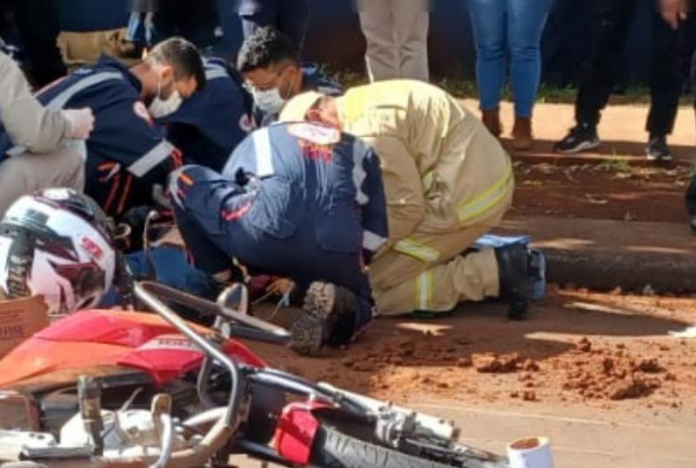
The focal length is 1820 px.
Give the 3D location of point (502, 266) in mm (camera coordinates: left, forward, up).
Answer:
(-679, 8054, -144)

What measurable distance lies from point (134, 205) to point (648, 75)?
18.5 feet

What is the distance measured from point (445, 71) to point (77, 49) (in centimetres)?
270

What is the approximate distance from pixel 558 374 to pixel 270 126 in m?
1.64

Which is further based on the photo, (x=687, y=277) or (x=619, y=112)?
(x=619, y=112)

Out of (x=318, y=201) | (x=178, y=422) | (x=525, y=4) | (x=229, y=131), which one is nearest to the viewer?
(x=178, y=422)

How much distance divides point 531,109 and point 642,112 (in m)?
1.78

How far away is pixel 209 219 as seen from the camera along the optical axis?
7566mm

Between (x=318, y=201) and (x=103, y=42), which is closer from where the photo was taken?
(x=318, y=201)

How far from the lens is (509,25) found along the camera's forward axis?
1047cm

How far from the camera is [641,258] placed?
8807mm

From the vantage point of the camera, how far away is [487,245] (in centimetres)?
827

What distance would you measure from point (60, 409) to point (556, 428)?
218 centimetres

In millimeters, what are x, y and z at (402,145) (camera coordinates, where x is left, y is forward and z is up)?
(-236, 7890, 383)

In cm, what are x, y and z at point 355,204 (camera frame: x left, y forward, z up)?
(-3, 731, 12)

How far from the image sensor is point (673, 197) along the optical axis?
10189mm

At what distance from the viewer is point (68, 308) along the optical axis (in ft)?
20.1

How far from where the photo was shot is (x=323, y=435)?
5.11 meters

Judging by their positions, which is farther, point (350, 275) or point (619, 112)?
point (619, 112)

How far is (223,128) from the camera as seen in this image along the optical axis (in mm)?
8565

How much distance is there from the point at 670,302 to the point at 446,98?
1.53m

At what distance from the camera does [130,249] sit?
26.9 ft

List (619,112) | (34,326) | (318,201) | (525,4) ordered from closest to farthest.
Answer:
(34,326)
(318,201)
(525,4)
(619,112)
